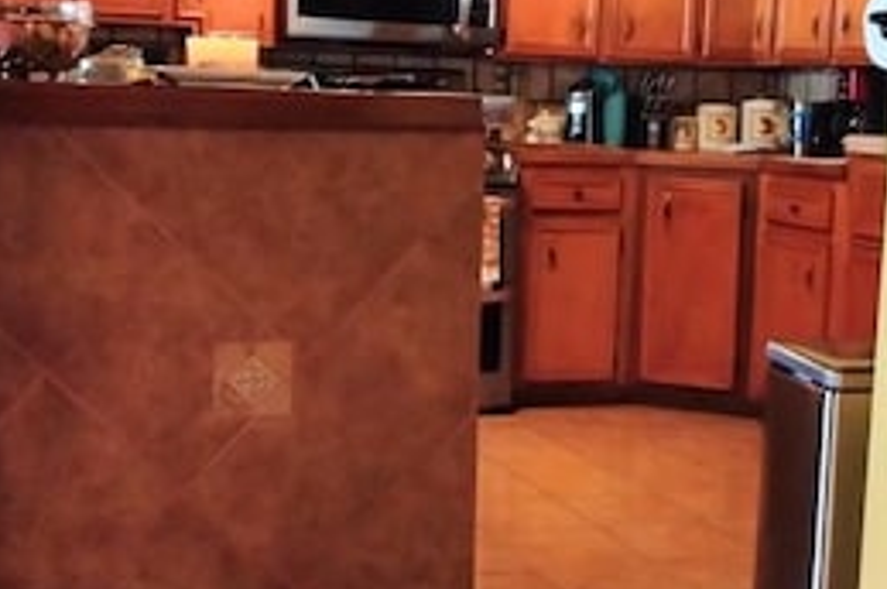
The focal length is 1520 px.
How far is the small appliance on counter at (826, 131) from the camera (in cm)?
512.1
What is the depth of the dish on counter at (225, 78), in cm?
288.7
